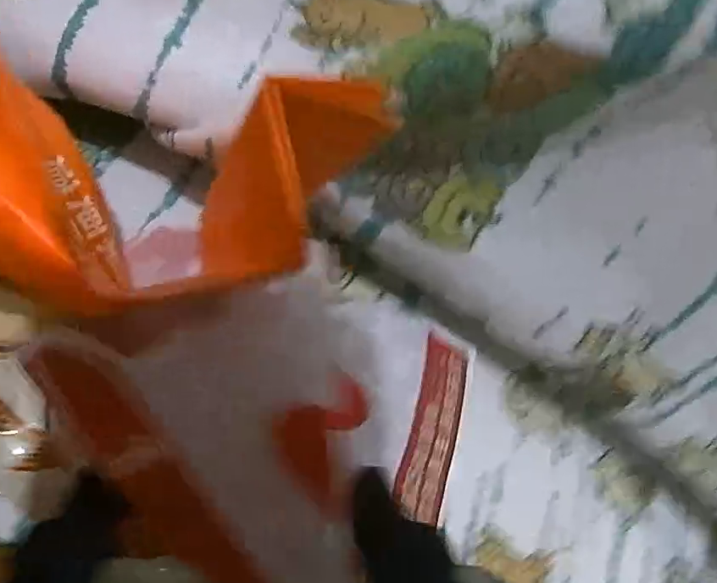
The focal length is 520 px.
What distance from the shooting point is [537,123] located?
0.106 meters

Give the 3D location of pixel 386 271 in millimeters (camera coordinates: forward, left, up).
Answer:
(198, -11, 8)

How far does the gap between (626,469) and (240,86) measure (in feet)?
0.735

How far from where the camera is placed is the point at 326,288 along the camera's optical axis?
18.3cm

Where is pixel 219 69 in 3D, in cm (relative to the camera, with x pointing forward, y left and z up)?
(12.8, 3.4, 6.0)

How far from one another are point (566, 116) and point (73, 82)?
133mm

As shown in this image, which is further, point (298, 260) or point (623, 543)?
point (623, 543)

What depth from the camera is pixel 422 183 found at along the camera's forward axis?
0.431 ft

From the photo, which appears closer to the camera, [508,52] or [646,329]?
[508,52]

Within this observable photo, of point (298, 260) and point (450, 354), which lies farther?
point (450, 354)

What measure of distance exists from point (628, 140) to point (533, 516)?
0.449 feet

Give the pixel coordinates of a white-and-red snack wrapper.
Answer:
(231, 402)

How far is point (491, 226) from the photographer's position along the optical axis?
0.443ft

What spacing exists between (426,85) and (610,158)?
0.156 feet

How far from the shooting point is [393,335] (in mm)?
186

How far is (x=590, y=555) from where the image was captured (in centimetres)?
18.1

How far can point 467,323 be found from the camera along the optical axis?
20.5 cm

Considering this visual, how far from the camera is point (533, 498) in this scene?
181 millimetres
